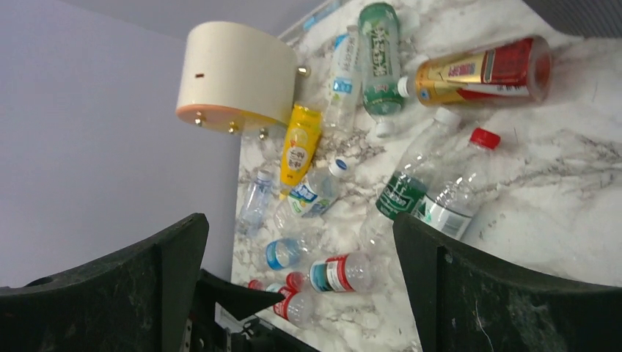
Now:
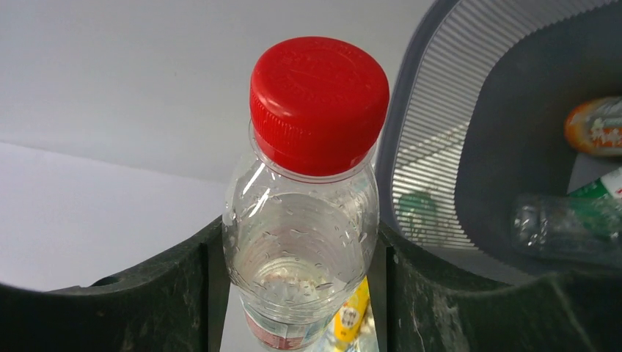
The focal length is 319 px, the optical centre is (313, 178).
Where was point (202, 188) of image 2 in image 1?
[118, 29]
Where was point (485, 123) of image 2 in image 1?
out of view
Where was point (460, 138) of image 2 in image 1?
out of view
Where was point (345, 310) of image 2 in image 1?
[293, 151]
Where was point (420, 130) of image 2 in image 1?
out of view
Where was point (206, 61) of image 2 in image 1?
out of view
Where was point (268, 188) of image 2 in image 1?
moved
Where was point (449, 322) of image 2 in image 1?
on the gripper
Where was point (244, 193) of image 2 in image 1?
moved
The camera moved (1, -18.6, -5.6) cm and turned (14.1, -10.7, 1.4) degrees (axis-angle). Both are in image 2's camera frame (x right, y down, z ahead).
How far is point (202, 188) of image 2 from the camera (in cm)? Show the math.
Match in image 1: (118, 29)
Lens distortion: small
Without the rotation = (118, 29) rotated by (-14.1, 10.7, -1.4) degrees = (201, 128)
Shift in y = 128 - 188 = -60 px
Pixels from centre = 128 - 178 = -50 px
Depth = (focal length * move down - pixels from centre * move ahead) / shift = (319 * (-18.6) - (-50) * (-5.6)) / (-60) = (-5933.4 - 280) / (-60) = -6213.4 / (-60) = 103.6 cm
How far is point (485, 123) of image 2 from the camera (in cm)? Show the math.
Match in image 1: out of view, so can't triangulate
Depth by eye: about 34.1 cm
